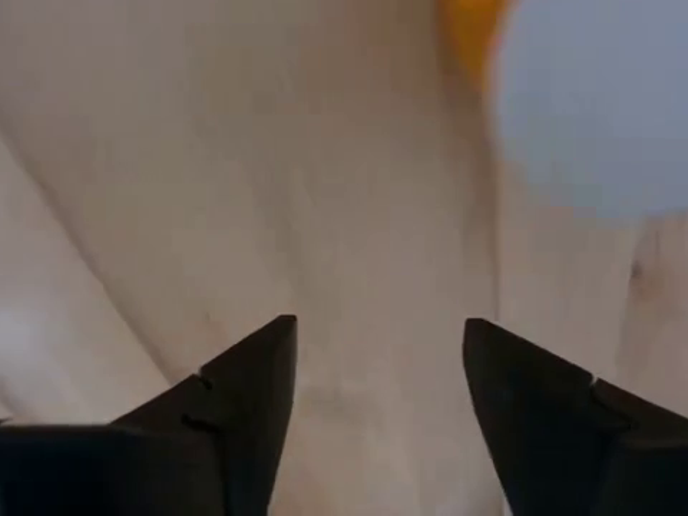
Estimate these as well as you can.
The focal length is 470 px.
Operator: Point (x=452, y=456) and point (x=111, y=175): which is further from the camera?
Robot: Point (x=452, y=456).
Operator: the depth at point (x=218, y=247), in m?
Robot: ~0.155 m.
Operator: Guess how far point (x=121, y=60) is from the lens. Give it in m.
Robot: ~0.120 m.
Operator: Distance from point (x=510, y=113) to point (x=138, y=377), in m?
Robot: ~0.182 m.
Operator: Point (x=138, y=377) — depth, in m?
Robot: ~0.192 m.
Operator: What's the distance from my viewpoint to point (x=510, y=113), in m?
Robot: ~0.065 m.
